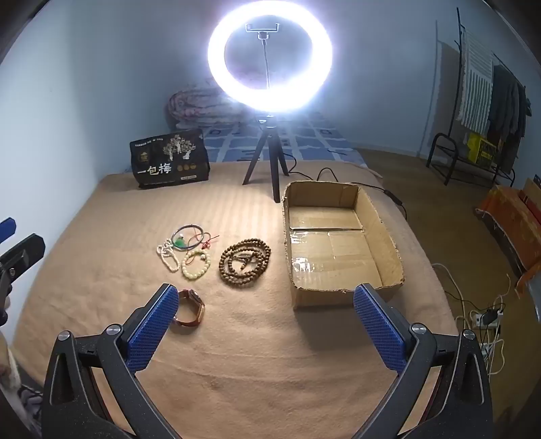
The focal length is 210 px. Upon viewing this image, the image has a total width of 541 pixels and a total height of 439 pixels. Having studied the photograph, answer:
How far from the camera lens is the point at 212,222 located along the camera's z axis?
44.0 cm

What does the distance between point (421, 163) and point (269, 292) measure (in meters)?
2.04

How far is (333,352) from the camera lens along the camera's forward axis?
232mm

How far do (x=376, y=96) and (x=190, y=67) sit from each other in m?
1.54

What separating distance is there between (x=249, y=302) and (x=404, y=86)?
2.04m

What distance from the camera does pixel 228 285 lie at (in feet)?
1.05

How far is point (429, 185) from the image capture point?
121.9 cm

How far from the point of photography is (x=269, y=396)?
0.628 feet

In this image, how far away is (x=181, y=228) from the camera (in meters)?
0.42

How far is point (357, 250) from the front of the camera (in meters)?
0.36

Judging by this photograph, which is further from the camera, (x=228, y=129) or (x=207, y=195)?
(x=228, y=129)

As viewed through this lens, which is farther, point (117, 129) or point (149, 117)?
point (149, 117)

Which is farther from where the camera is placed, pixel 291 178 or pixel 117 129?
pixel 117 129

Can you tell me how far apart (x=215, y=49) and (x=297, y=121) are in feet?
3.09

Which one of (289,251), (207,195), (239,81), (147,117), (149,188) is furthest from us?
(147,117)

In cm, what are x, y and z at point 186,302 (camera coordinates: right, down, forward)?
(-12.5, 12.3, 29.4)

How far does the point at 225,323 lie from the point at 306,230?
0.23 metres

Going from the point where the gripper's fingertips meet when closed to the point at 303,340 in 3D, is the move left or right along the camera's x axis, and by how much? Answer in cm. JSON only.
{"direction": "right", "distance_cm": 4.9}

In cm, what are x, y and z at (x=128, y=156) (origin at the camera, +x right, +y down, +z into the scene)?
(-63.6, -31.3, 77.0)

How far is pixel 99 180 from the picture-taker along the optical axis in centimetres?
60.0

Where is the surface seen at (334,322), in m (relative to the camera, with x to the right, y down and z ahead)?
(0.098, 0.142, 0.267)

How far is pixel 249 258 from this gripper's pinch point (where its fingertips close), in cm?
23.2

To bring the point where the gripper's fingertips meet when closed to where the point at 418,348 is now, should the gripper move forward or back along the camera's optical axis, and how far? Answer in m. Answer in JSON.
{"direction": "back", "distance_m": 0.080}

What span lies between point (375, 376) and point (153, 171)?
0.69m

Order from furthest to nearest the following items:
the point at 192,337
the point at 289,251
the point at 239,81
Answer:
the point at 239,81 → the point at 289,251 → the point at 192,337

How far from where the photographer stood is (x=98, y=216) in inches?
18.28

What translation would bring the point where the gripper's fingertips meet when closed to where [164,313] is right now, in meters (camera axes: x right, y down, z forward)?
(-0.051, 0.006, -0.044)
